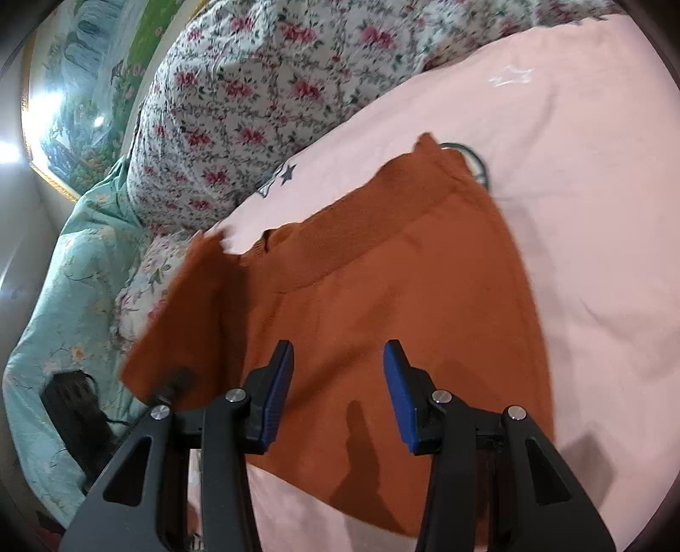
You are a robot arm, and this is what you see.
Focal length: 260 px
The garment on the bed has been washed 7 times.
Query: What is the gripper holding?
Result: Nothing that can be seen
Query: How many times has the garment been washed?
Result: The garment has been washed 7 times.
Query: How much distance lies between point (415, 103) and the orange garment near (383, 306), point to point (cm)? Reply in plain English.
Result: Roughly 27.1 cm in a straight line.
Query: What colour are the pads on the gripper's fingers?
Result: Blue
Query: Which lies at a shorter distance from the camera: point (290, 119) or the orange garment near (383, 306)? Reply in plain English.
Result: Pretty sure it's the orange garment near (383, 306).
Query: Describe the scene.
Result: A rust-orange piece of clothing is spread out on a pale pink sheet, with an open gripper in front of it. Behind it are floral and light teal fabrics, and part of a framed picture is visible at the upper left.
